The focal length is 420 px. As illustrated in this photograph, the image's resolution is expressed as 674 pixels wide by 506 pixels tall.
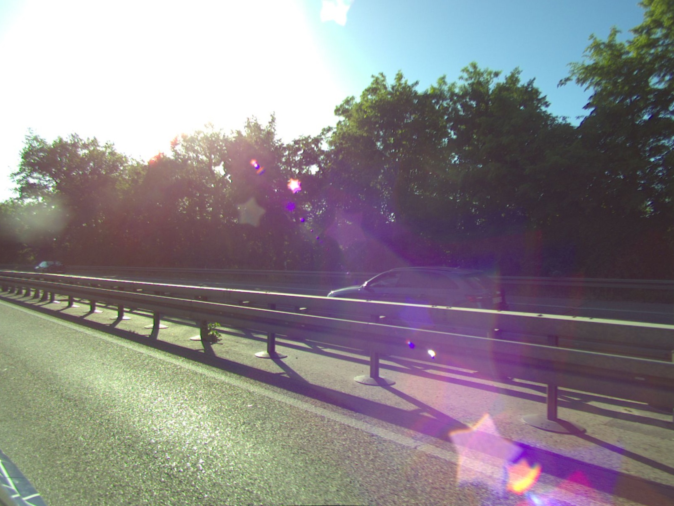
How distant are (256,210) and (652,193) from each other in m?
23.8

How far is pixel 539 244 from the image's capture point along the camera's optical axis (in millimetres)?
19506

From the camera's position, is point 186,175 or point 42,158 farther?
point 42,158

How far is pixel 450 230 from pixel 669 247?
9042 mm

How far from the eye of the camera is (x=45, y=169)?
5372cm

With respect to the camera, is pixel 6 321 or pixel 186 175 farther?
pixel 186 175

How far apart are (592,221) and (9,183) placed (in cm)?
7069

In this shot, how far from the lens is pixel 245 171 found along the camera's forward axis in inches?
1243

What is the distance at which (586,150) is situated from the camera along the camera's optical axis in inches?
654

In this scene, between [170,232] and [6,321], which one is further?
[170,232]

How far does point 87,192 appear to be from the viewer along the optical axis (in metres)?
56.6

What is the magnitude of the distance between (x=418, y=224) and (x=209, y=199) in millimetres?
25427

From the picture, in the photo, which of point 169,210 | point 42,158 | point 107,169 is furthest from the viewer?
point 107,169

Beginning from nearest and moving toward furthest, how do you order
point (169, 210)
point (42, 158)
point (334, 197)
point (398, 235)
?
point (398, 235)
point (334, 197)
point (169, 210)
point (42, 158)

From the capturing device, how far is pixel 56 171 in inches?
2176

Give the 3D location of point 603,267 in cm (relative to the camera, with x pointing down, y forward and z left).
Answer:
(60, 1750, -1096)

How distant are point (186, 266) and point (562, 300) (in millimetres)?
37661

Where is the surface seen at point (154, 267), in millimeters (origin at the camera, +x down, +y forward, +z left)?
(1434, 43712, 19091)

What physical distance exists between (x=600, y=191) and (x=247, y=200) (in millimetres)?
21708

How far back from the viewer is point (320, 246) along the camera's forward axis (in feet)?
95.5

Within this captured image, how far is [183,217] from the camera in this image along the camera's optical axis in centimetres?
3952

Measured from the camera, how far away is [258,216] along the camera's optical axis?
103 ft

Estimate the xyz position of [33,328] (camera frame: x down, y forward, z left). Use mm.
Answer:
(1611, 9096, 6655)
